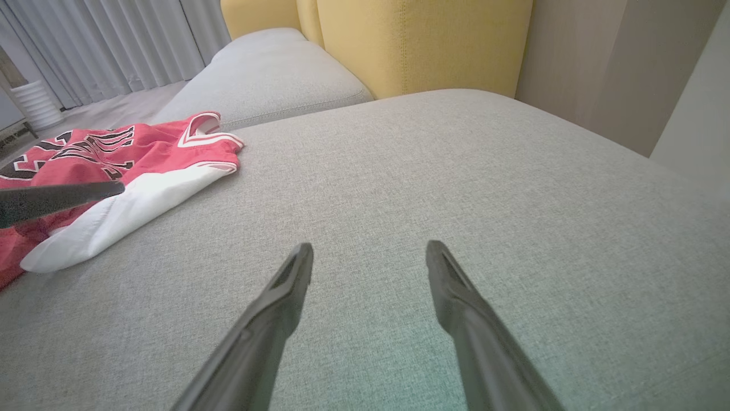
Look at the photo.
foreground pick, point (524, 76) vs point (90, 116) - Point (524, 76)
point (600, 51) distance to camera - 0.474m
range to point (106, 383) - 0.152m
